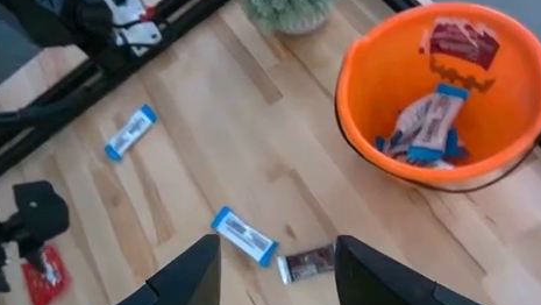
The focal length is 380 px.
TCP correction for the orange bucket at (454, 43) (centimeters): right by 18.8; up by 6.2
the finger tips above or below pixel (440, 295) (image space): above
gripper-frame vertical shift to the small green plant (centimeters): up by 10.7
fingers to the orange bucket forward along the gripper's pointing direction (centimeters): 30.1
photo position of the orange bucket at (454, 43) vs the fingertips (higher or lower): higher
